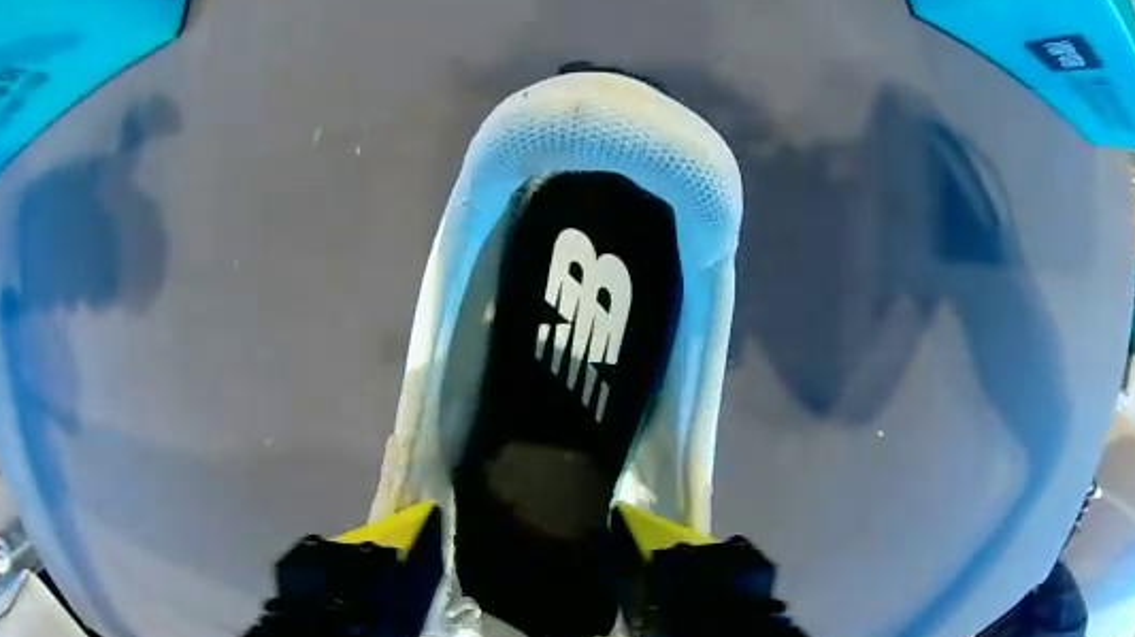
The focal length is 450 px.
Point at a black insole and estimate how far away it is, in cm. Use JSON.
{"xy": [588, 290], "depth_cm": 13.6}
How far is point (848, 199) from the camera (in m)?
0.162
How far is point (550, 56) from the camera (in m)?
0.154
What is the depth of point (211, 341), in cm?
19.1
